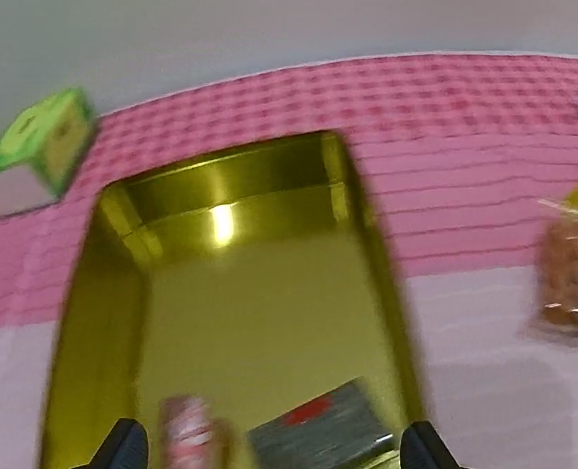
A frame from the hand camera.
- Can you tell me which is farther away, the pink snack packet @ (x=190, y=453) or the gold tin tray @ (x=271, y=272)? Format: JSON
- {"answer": "gold tin tray"}
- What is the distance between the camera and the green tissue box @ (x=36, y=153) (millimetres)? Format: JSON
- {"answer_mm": 349}
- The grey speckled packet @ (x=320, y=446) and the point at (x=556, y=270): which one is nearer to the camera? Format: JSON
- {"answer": "grey speckled packet @ (x=320, y=446)"}
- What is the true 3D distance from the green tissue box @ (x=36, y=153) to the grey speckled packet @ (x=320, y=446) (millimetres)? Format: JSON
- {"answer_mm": 353}
